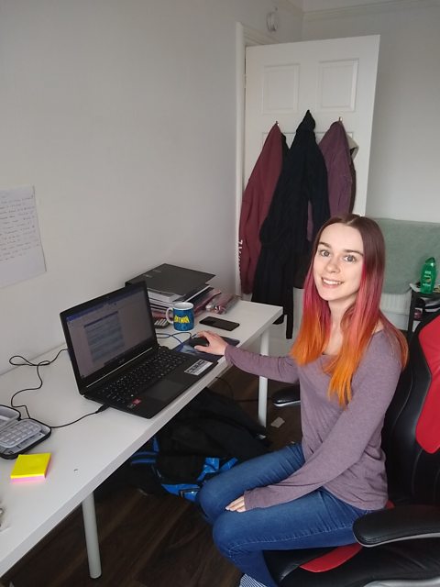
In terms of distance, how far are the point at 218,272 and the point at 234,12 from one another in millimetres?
1365

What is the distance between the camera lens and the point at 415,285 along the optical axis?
325cm

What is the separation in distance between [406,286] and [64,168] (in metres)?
2.59

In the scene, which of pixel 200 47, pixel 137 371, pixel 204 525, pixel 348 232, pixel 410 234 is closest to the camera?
pixel 348 232

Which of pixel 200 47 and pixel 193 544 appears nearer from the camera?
pixel 193 544

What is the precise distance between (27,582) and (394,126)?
3.35 meters

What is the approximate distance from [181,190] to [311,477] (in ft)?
4.80

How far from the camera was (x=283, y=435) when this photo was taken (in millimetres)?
2281

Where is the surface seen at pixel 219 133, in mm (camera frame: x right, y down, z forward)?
(-2, -855, 2438)

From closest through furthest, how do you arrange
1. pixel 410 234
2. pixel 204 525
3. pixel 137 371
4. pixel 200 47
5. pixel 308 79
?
pixel 137 371 < pixel 204 525 < pixel 200 47 < pixel 308 79 < pixel 410 234

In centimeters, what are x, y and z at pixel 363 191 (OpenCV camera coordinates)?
(81, -58, 257)

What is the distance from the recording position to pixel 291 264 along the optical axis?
265 cm

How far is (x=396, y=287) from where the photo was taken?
3.31 meters

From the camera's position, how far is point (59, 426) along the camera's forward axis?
3.91ft

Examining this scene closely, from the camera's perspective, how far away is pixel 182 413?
74.3 inches

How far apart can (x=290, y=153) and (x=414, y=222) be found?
4.23 ft

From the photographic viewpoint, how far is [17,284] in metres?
1.45

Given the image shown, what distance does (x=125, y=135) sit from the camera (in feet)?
5.82

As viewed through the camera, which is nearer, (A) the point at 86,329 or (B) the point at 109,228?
(A) the point at 86,329

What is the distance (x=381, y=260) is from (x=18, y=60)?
1.17 m

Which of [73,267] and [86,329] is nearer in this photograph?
[86,329]

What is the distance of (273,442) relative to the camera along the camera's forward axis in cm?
222

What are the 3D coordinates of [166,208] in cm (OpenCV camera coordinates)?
(-25, -39, 210)
